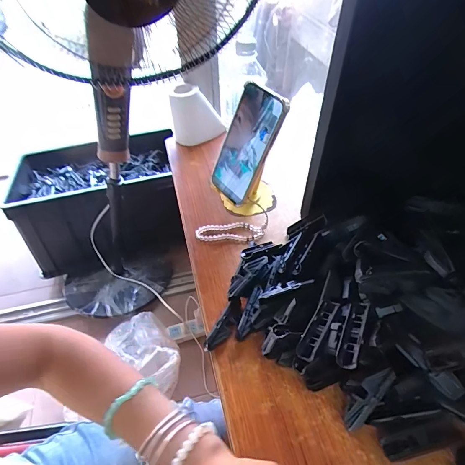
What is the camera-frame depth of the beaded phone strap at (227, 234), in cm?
50.3
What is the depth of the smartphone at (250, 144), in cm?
46.9
